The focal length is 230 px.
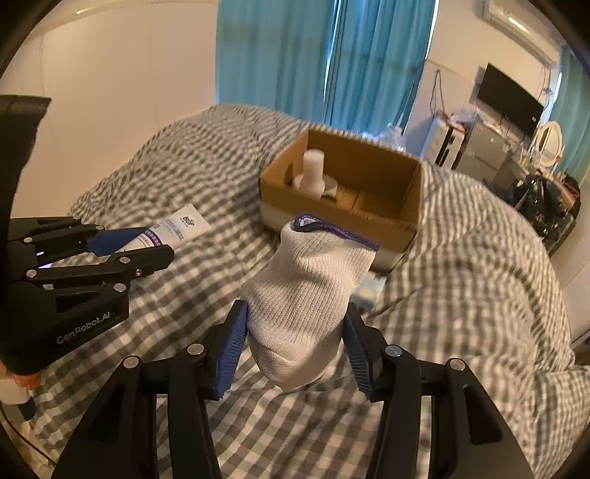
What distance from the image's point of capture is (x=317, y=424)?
141 millimetres

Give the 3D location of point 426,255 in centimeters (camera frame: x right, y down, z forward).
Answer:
(20.9, 1.3, 31.6)

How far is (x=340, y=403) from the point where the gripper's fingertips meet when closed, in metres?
0.099

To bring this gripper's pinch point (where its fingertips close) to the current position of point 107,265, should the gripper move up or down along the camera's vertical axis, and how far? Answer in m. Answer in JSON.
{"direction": "up", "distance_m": 0.026}

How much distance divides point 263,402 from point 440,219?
426mm

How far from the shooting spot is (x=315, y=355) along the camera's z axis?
0.108 metres

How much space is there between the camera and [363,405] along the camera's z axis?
0.459 ft

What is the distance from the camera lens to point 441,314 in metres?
0.205

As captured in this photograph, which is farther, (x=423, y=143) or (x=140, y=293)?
(x=423, y=143)

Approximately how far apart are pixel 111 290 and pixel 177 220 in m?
0.100

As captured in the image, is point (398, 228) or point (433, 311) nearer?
point (433, 311)

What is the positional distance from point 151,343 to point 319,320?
0.171 metres

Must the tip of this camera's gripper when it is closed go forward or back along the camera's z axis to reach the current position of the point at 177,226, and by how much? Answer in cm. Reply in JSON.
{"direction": "forward", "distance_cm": 4.0}

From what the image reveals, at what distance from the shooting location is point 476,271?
24.0 centimetres

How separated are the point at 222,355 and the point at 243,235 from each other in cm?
26.8

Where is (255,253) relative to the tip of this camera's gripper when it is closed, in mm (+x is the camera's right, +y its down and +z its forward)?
(-58, -27, 199)

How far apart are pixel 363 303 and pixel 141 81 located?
0.884 m

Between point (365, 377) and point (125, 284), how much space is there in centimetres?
12.8

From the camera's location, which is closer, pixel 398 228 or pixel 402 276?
pixel 398 228

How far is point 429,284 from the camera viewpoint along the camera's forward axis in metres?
0.267

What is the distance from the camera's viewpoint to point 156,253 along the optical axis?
140 mm

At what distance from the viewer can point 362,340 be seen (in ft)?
0.269

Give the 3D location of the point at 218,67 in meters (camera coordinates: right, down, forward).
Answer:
(-0.373, -0.874, 0.803)

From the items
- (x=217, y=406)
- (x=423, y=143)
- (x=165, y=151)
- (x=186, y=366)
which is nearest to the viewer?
(x=186, y=366)

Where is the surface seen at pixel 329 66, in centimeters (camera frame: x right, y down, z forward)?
(35.6, -184.9, 177.1)

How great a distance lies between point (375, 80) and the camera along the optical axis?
1.725m

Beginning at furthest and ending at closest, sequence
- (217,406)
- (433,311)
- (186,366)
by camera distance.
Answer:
(433,311), (217,406), (186,366)
